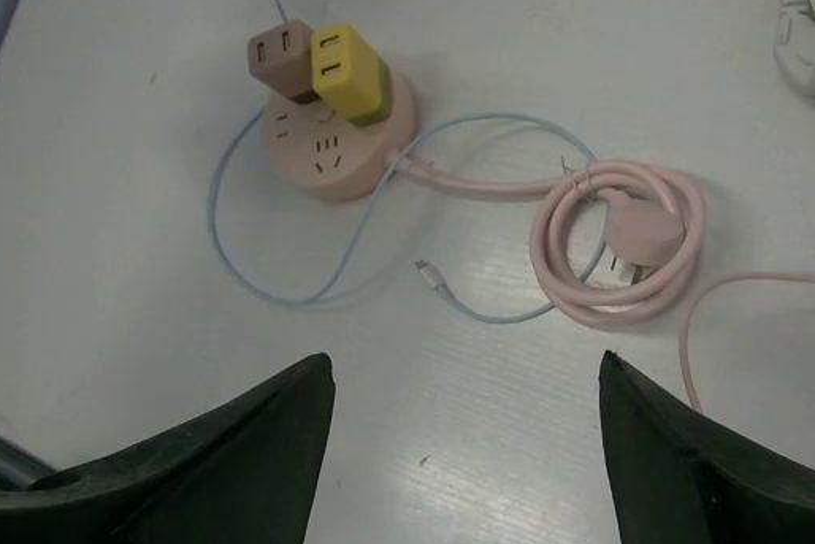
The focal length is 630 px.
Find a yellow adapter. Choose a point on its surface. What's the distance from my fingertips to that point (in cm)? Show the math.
Where the fingertips would meet: at (462, 372), depth ≈ 14.9 cm
Yellow adapter: at (351, 72), depth ≈ 33.6 cm
Ahead = object depth - fingertip depth = 33.6 - 14.9 = 18.7 cm
Right of the fingertips ≈ -6.7 cm
Down from the fingertips ≈ -13.9 cm
Total distance = √(ahead² + right² + down²) = √(18.7² + (-6.7)² + (-13.9)²) = 24.2 cm
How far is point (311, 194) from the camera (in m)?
0.404
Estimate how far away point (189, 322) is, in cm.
43.9
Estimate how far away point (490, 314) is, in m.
0.358
